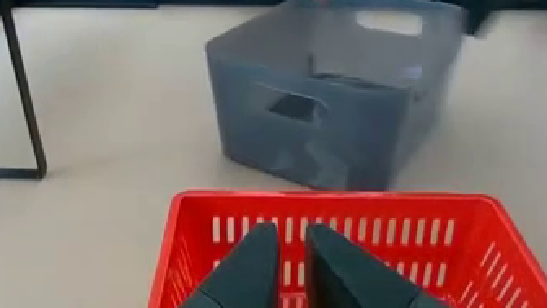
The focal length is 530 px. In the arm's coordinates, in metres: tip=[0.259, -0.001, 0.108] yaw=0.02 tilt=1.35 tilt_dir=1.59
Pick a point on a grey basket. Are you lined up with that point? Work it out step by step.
Grey basket: at (310, 126)
Going straight down, the gripper lands: below the image
Offset right in the image ≈ 0.030 m
Offset up in the image ≈ 0.212 m
Image right, in the arm's axes = (cos(yaw), sin(yaw)) = (cos(0.02), sin(0.02)) = (1.000, 0.020)
Image up, in the arm's axes = (-sin(yaw), cos(yaw)) = (-0.020, 1.000)
Move = offset right × image right + offset up × image up = 0.030 × (1.000, 0.020) + 0.212 × (-0.020, 1.000) = (0.026, 0.213) m
New position = tip + move = (0.259, -0.001) + (0.026, 0.213) = (0.285, 0.212) m
Distance to move = √(0.026² + 0.213²) = 0.215 m
Lined up (within 0.02 m)? 0.215 ≥ 0.02, so no
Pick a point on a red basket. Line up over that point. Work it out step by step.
Red basket: at (443, 238)
Going straight down, the gripper lands: below the image
Offset right in the image ≈ 0.086 m
Offset up in the image ≈ 0.111 m
Image right, in the arm's axes = (cos(yaw), sin(yaw)) = (cos(0.02), sin(0.02)) = (1.000, 0.020)
Image up, in the arm's axes = (-sin(yaw), cos(yaw)) = (-0.020, 1.000)
Move = offset right × image right + offset up × image up = 0.086 × (1.000, 0.020) + 0.111 × (-0.020, 1.000) = (0.084, 0.113) m
New position = tip + move = (0.259, -0.001) + (0.084, 0.113) = (0.343, 0.112) m
Distance to move = √(0.084² + 0.113²) = 0.141 m
Lined up before the move (within 0.02 m)? 0.141 ≥ 0.02, so no
